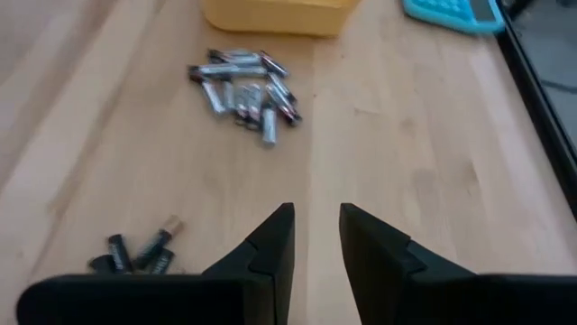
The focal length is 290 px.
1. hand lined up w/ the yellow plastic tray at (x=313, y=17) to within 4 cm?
Nope.
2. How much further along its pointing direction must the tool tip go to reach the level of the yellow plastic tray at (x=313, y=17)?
Approx. 28 cm.
